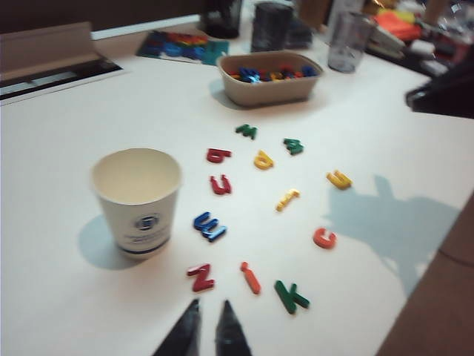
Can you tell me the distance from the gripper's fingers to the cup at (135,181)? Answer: 9.7 inches
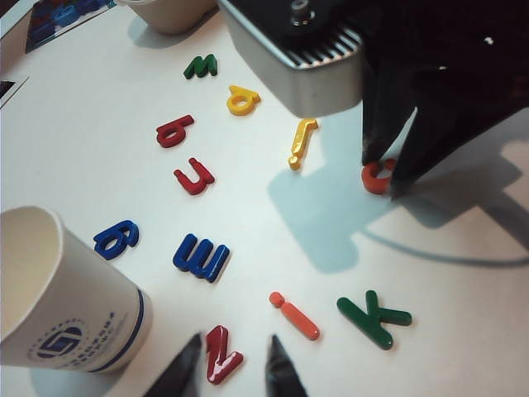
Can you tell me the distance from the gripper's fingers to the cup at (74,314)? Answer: 4.1 inches
